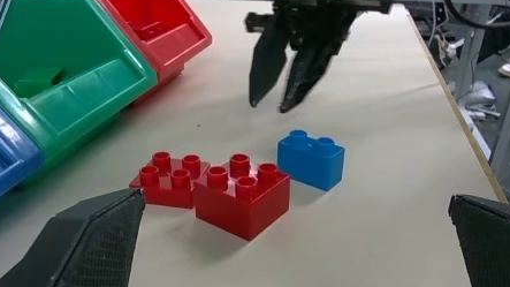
In this image, the depth of the red block @ (166, 180) is roughly twenty-three centimetres.
Measured along its longest side, the small studded blue plastic brick @ (311, 160) is about four centimetres.
From the lens, the green bin @ (81, 82) is about twenty-five centimetres away.
